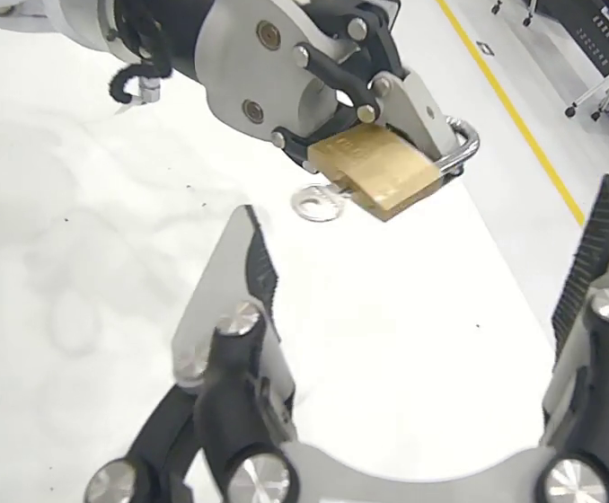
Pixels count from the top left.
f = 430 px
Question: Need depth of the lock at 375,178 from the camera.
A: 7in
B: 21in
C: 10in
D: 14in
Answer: A

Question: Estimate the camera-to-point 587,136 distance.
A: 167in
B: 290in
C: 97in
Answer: C

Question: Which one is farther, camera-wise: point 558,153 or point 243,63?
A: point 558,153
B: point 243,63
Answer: A

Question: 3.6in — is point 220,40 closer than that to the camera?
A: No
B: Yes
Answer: A

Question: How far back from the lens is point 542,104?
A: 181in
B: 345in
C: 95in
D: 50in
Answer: C

